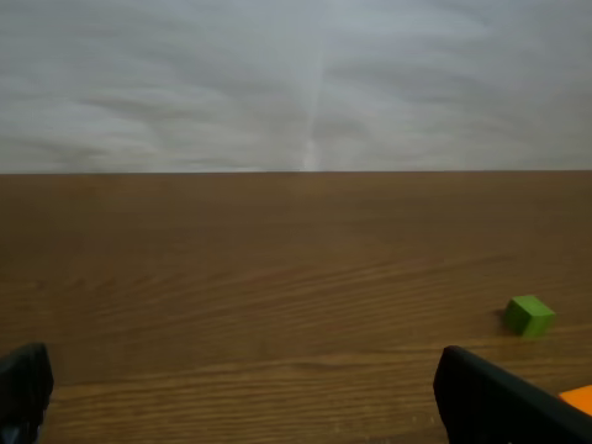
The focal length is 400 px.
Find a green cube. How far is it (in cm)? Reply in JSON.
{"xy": [527, 313], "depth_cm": 36.5}
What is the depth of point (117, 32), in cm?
53.6
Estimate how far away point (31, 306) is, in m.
0.36
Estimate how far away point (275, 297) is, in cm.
39.5
